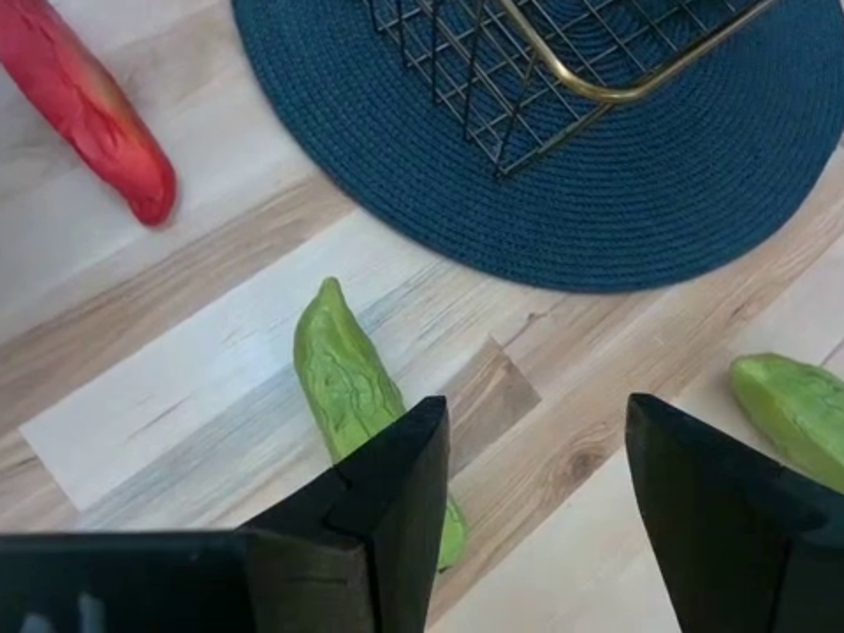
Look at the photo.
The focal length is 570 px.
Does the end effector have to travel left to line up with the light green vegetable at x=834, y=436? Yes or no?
no
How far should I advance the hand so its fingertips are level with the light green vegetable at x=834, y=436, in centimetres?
14.0
